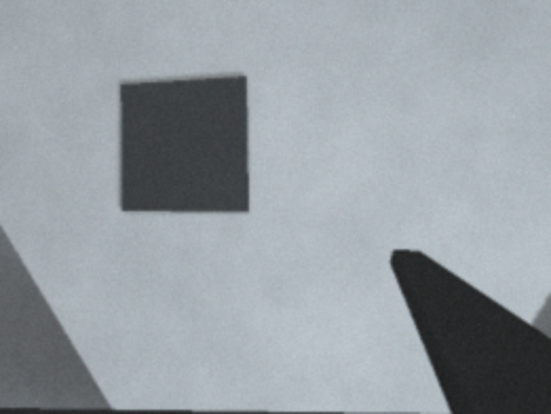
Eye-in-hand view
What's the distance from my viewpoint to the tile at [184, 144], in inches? 13.2 in.
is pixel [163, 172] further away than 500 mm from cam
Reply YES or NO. NO.
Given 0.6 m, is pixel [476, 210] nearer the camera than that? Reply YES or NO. YES.
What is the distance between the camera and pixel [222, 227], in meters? 0.337 m.
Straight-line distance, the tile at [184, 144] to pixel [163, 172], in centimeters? 1.9 cm.
